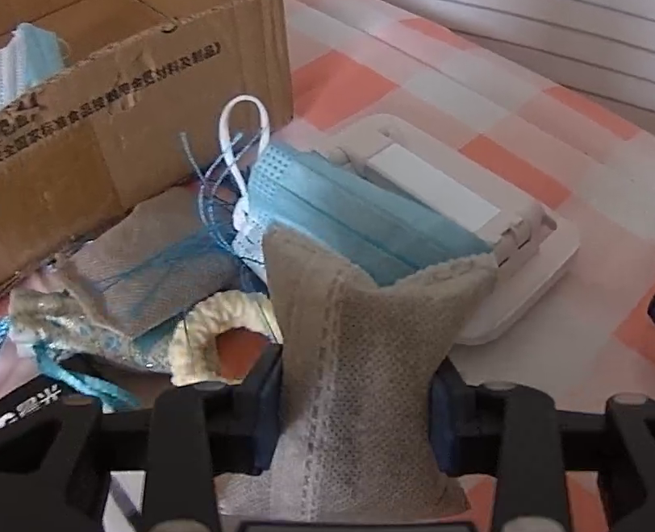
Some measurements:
**Question:** Which of the surface at (x=498, y=139) and the open cardboard box at (x=39, y=158) is the camera farther from?
**Answer:** The surface at (x=498, y=139).

**Question:** Which of the surface at (x=219, y=414) and the blue face mask at (x=363, y=206) is the camera farther from?
**Answer:** The blue face mask at (x=363, y=206).

**Question:** Which of the white folding stand at (x=515, y=256) and the grey fabric pouch at (x=354, y=367) is the camera farther from?
**Answer:** The white folding stand.

**Question:** Which of the surface at (x=329, y=293) and the surface at (x=618, y=367) is the camera farther from?
**Answer:** The surface at (x=618, y=367).

**Question:** Which of the surface at (x=370, y=104) and the surface at (x=387, y=340) is the camera farther from?
**Answer:** The surface at (x=370, y=104).

**Question:** how far away is the surface at (x=204, y=159) from the camera in this shot
A rough figure will do.
**Answer:** 11 inches.

**Question:** How far is the grey fabric pouch at (x=354, y=367) from the open cardboard box at (x=39, y=158)? A rough figure will do.
**Answer:** 6 inches.

